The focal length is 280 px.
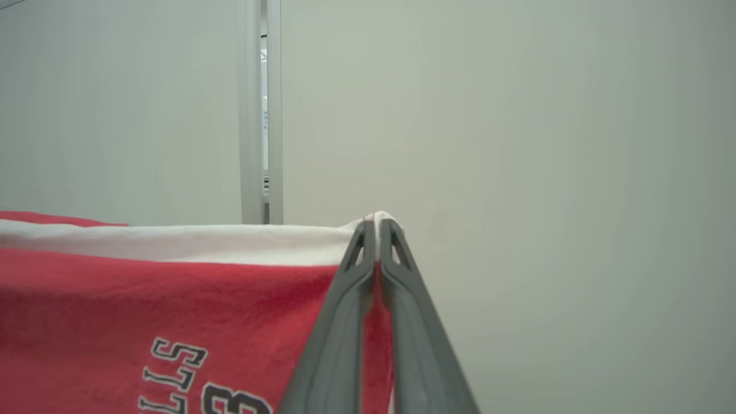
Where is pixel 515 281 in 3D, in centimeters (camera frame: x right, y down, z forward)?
(23.8, 12.1, 45.2)

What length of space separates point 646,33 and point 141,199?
932 mm

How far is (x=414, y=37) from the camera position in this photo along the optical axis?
461 mm

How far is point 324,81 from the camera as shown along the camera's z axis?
0.490 m

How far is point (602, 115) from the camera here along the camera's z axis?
0.421 meters

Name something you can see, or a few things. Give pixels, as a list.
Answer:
- white band (173,244)

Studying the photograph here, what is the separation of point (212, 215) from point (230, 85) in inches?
9.63

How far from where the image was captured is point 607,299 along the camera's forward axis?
42.9 centimetres

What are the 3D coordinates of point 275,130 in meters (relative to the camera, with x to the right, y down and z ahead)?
(-0.164, -0.137, 0.511)

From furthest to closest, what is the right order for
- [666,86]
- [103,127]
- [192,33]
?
[103,127]
[192,33]
[666,86]

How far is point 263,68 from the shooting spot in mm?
503

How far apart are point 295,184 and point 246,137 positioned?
0.414ft

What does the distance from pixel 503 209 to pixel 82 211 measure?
85.2cm

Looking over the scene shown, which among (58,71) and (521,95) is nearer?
(521,95)

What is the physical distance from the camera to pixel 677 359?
0.412 m

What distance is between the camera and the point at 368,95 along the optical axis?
480mm

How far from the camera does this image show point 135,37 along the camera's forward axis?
1.748 feet
